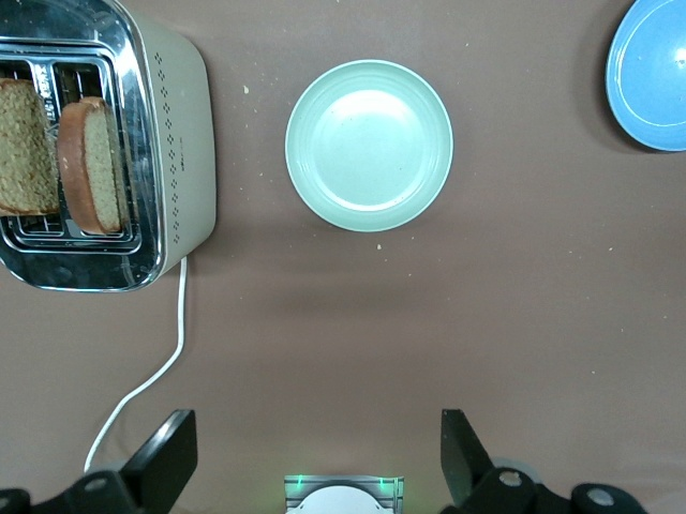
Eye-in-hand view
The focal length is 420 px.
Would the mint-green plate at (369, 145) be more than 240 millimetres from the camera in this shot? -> Yes.
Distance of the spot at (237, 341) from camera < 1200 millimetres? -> Yes.
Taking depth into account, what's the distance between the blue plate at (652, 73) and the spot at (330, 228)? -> Approx. 419 millimetres.
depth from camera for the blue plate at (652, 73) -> Approx. 477 millimetres.
